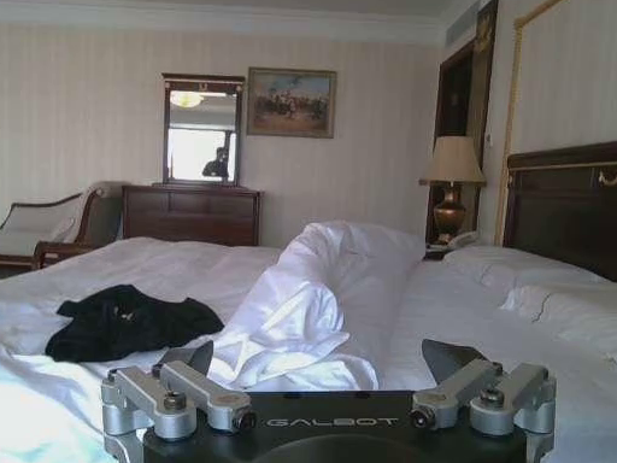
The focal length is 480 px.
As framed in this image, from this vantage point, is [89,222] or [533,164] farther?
[89,222]

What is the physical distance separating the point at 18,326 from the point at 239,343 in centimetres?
60.9

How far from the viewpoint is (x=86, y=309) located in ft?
3.595

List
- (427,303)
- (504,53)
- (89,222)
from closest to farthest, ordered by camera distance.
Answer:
(427,303), (504,53), (89,222)

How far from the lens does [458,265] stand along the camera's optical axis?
7.734 feet

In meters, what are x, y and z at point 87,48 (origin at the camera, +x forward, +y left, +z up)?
(4.177, 1.969, 1.627)

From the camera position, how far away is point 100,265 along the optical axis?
172.9 centimetres

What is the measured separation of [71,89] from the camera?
4.206 m

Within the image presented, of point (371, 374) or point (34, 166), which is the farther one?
point (34, 166)

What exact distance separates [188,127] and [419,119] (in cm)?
209.0

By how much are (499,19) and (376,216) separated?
188.9 cm

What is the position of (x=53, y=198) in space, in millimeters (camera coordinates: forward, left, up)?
(4288, 2346, 306)

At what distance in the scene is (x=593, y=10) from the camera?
2.137m

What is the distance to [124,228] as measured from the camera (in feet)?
12.846

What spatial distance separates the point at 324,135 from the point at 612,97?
2.627 metres

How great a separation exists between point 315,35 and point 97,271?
332.8cm

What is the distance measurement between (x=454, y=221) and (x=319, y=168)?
1585mm

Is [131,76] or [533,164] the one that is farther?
[131,76]

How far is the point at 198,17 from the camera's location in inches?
165.03

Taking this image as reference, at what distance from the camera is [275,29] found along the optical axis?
4.232 m

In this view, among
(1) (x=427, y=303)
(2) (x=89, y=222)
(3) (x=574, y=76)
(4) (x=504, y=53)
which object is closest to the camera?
(1) (x=427, y=303)

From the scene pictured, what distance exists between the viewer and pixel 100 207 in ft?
12.213

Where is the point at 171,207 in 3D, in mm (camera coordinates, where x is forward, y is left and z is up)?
(3899, 1131, 194)
